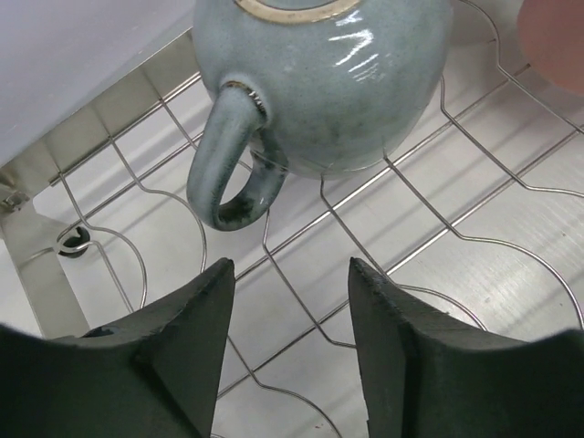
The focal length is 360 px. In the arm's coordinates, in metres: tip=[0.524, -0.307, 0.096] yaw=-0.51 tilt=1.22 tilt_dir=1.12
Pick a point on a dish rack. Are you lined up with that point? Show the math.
Dish rack: pixel (469, 216)
Spot straight below the gripper: (314, 290)
Gap right in the image ≈ 0.092 m
Gap up in the image ≈ 0.040 m
Image right, in the arm's axes = (cos(yaw), sin(yaw)) = (cos(-0.51), sin(-0.51)) = (0.873, -0.488)
Image up, in the arm's axes = (-sin(yaw), cos(yaw)) = (0.488, 0.873)
Move = gap right · image right + gap up · image up = 0.092 · (0.873, -0.488) + 0.040 · (0.488, 0.873) = (0.100, -0.010) m
New position = tip + move = (0.524, -0.307) + (0.100, -0.010) = (0.624, -0.317) m
Distance to move = √(0.100² + (-0.010)²) = 0.100 m
Lined up (within 0.02 m)? 0.100 ≥ 0.02, so no
